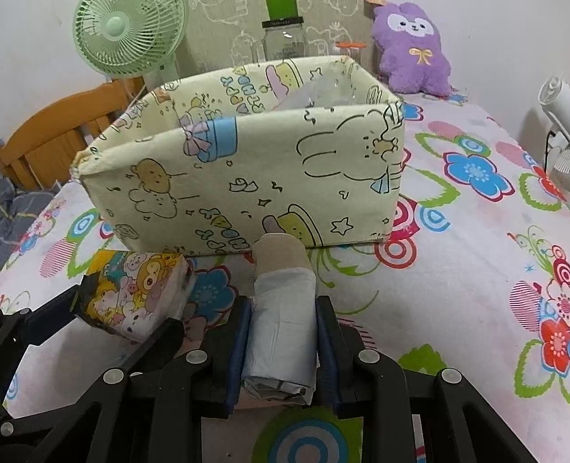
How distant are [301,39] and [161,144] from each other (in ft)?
1.249

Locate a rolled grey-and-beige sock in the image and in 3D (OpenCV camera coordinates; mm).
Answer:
(281, 300), at (-1, 29, 113)

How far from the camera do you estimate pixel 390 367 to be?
0.226ft

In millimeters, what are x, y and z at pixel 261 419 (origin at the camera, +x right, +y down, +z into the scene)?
(-11, 92, 112)

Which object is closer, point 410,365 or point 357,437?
point 357,437

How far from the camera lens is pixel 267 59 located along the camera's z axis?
1.302 feet

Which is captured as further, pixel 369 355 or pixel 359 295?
pixel 359 295

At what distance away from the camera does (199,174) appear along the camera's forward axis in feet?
0.444

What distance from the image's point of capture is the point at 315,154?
0.129 metres

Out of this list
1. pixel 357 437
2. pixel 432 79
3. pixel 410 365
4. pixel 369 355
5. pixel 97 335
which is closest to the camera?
pixel 369 355

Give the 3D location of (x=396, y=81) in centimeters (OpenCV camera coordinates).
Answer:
(19.1, -25.7, 39.1)

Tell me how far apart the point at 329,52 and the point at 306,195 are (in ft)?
1.670

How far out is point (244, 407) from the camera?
11.5cm

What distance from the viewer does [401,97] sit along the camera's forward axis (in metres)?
0.383

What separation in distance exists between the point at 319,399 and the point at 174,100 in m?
0.281

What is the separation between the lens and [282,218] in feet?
0.526

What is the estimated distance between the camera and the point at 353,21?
1.426 ft

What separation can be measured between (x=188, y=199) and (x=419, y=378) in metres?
0.139
